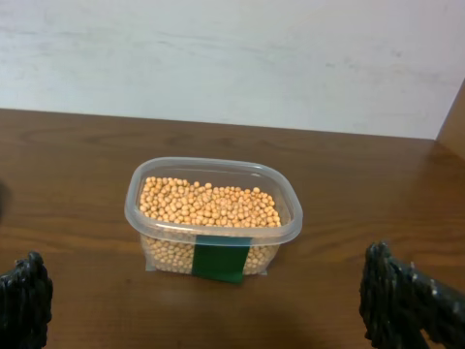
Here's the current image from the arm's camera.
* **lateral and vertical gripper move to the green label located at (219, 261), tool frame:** Right by 18 mm and down by 115 mm
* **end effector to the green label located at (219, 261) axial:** 149 mm
